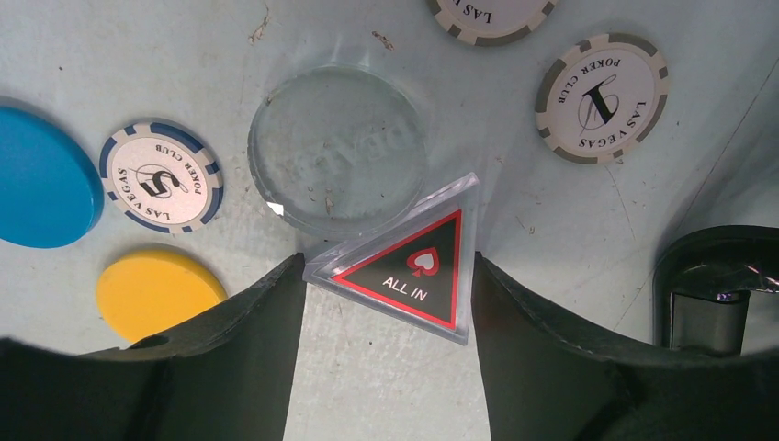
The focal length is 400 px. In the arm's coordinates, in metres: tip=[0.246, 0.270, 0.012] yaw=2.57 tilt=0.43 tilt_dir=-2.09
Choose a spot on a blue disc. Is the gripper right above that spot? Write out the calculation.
Blue disc: at (50, 179)
Going straight down, the gripper lands at: (388, 265)
Offset right in the picture ≈ -0.113 m
Offset up in the picture ≈ 0.035 m
Picture right, in the arm's axes = (cos(yaw), sin(yaw)) = (cos(2.57), sin(2.57)) = (-0.841, 0.541)
Picture up, in the arm's axes = (-sin(yaw), cos(yaw)) = (-0.541, -0.841)
Move = offset right × picture right + offset up × picture up = -0.113 × (-0.841, 0.541) + 0.035 × (-0.541, -0.841) = (0.076, -0.091) m
Goal = tip + move = (0.246, 0.270) + (0.076, -0.091) = (0.322, 0.179) m
Length of the move = √(0.076² + (-0.091)²) = 0.119 m
Lined up (within 0.02 m)? 0.119 ≥ 0.02, so no
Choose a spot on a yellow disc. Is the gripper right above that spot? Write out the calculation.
Yellow disc: at (158, 288)
Going straight down, the gripper lands at: (388, 265)
Offset right in the picture ≈ -0.089 m
Offset up in the picture ≈ -0.010 m
Picture right, in the arm's axes = (cos(yaw), sin(yaw)) = (cos(2.57), sin(2.57)) = (-0.841, 0.541)
Picture up, in the arm's axes = (-sin(yaw), cos(yaw)) = (-0.541, -0.841)
Move = offset right × picture right + offset up × picture up = -0.089 × (-0.841, 0.541) + (-0.010) × (-0.541, -0.841) = (0.080, -0.040) m
Goal = tip + move = (0.246, 0.270) + (0.080, -0.040) = (0.326, 0.230) m
Length of the move = √(0.080² + (-0.040)²) = 0.089 m
Lined up (within 0.02 m)? 0.089 ≥ 0.02, so no
